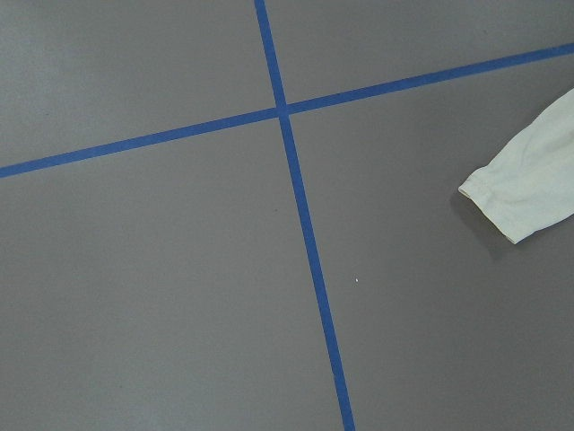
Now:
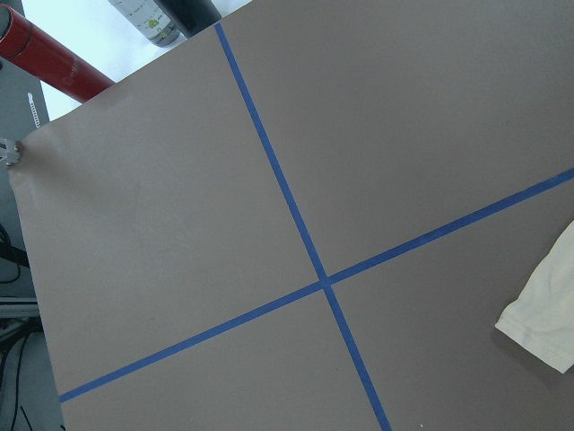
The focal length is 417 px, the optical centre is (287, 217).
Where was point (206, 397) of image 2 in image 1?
[106, 220]
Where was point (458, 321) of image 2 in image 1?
[421, 178]
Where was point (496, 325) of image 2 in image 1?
[460, 187]
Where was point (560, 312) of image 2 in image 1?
[526, 184]
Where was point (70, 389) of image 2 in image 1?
out of view
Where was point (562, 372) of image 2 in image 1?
[514, 242]
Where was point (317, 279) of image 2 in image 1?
[273, 105]
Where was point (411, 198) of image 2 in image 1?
[403, 34]
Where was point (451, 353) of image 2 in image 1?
[406, 210]
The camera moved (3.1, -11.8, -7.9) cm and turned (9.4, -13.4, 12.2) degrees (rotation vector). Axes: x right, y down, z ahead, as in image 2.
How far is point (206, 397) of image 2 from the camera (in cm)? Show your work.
Match in image 1: (106, 220)
Lens distortion: small
Corrected for the turn = (106, 220) rotated by (-9.4, 13.4, -12.2) degrees = (221, 313)
Parallax in y = 313 - 397 = -84 px
Pixels from centre = 313 - 217 = 96 px
Depth = (focal length * move down - pixels from centre * move ahead) / parallax = (417 * (-11.8) - 96 * (-7.9)) / (-84) = (-4920.6 - (-758.4)) / (-84) = -4162.2 / (-84) = 49.5 cm
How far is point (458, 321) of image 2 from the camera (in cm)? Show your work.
Match in image 1: (421, 178)
Lens distortion: small
Corrected for the turn = (421, 178) rotated by (-9.4, 13.4, -12.2) degrees = (532, 204)
Parallax in y = 204 - 321 = -117 px
Pixels from centre = 204 - 217 = -13 px
Depth = (focal length * move down - pixels from centre * move ahead) / parallax = (417 * (-11.8) - (-13) * (-7.9)) / (-117) = (-4920.6 - 102.7) / (-117) = -5023.3 / (-117) = 42.9 cm
